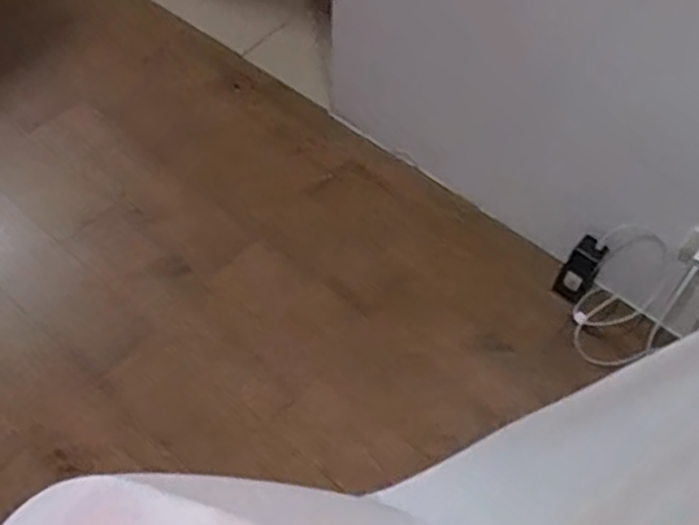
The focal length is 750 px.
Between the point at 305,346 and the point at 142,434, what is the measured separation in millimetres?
340

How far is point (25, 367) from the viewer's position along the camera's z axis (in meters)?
1.441

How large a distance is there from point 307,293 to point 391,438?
1.115 ft

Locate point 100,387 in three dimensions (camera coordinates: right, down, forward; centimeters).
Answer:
(-47.0, 23.7, 141.4)

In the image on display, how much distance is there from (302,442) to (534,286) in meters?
0.559

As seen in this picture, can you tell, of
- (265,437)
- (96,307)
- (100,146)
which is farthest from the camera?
(100,146)

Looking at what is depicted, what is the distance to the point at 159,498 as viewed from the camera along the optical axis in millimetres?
551

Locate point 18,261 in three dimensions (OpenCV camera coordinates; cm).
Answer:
(-68.0, -0.1, 153.8)

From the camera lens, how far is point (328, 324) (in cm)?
147.3

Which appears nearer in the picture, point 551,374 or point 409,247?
point 551,374

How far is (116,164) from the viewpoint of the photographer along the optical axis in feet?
5.505

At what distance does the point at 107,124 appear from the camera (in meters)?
1.719

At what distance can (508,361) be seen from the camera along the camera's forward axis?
142.2cm

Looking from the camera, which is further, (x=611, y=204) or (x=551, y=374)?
(x=611, y=204)

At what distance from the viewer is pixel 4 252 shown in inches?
61.41

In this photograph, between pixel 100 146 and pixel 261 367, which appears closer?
pixel 261 367

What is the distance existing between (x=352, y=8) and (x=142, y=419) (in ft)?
2.959

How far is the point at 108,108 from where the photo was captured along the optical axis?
172.3cm

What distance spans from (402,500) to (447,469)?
0.089 metres

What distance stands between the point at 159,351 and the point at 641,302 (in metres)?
0.925

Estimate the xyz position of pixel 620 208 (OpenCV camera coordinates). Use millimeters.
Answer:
(578, -115, 1595)

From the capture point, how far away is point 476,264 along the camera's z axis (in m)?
1.553

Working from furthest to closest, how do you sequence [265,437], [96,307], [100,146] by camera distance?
[100,146], [96,307], [265,437]
